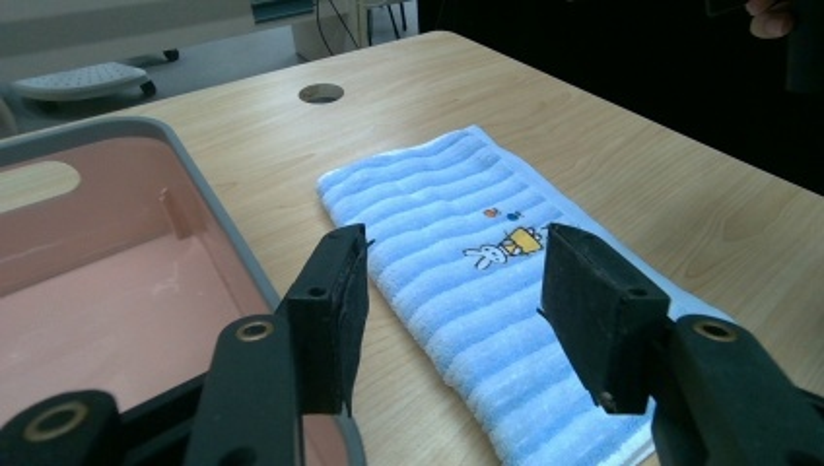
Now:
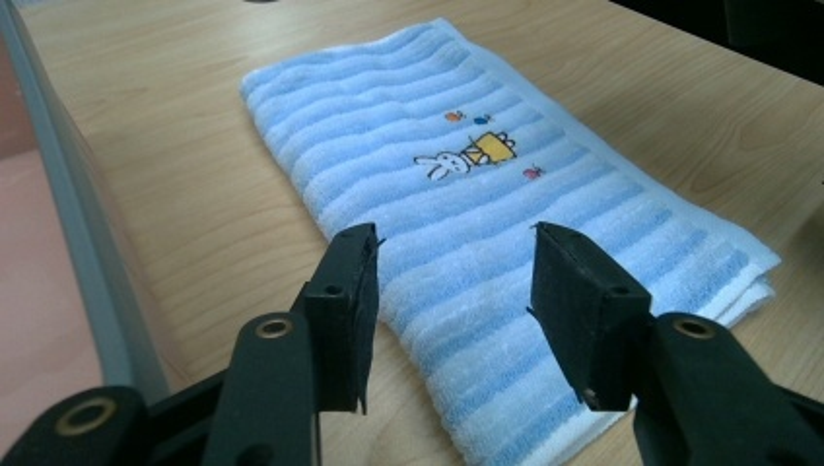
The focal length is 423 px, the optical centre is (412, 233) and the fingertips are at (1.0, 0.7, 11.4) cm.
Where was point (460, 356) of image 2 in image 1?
[514, 414]
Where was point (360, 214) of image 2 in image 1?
[428, 300]
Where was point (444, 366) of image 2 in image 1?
[503, 421]
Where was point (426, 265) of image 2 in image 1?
[482, 342]
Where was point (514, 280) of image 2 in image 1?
[549, 353]
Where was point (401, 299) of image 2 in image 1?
[466, 370]
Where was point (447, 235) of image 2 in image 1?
[496, 317]
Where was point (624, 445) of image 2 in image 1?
out of view
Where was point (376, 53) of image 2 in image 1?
[423, 155]
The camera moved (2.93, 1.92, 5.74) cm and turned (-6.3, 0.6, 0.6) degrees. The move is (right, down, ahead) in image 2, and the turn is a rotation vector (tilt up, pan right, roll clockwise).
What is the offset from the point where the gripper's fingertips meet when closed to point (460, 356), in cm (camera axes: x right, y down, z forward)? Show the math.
Match in image 1: (514, 414)
Lens distortion: small
With the camera's turn undone = (514, 414) rotated by (6.3, -0.6, -0.6) degrees = (507, 360)
Shift in x = 507 − 460 = 47 px
Pixels from centre = 507 − 412 = 95 px
Depth = (focal length × move right − pixels from centre × move ahead) ÷ shift = (423 × 2.93 − 95 × 5.74) ÷ 47 = (1239.39 − 545.3) ÷ 47 = 694.09 ÷ 47 = 14.8 cm
Right of the camera = (x − centre x) × depth ÷ focal length = (460 − 412) × 14.8 ÷ 423 = 1.7 cm
Down from the camera = (y − centre y) × depth ÷ focal length = (356 − 233) × 14.8 ÷ 423 = 4.3 cm
From the fingertips = (right, down, depth) − fingertips = (1.7, 4.3, 14.8) − (1.0, 0.7, 11.4) = (0.7, 3.6, 3.4) cm
Between the fingers? no
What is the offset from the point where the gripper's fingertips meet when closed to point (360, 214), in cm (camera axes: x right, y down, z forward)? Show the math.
Match in image 1: (428, 300)
Lens distortion: small
With the camera's turn undone = (428, 300) rotated by (6.3, -0.6, -0.6) degrees = (424, 253)
Shift in x = 424 − 360 = 64 px
Pixels from centre = 424 − 412 = 12 px
Depth = (focal length × move right − pixels from centre × move ahead) ÷ shift = (423 × 2.93 − 12 × 5.74) ÷ 64 = (1239.39 − 68.88) ÷ 64 = 1170.51 ÷ 64 = 18.3 cm
Right of the camera = (x − centre x) × depth ÷ focal length = (360 − 412) × 18.3 ÷ 423 = -2.2 cm
Down from the camera = (y − centre y) × depth ÷ focal length = (214 − 233) × 18.3 ÷ 423 = -0.8 cm
From the fingertips = (right, down, depth) − fingertips = (-2.2, -0.8, 18.3) − (1.0, 0.7, 11.4) = (-3.2, -1.5, 6.9) cm
Between the fingers? no
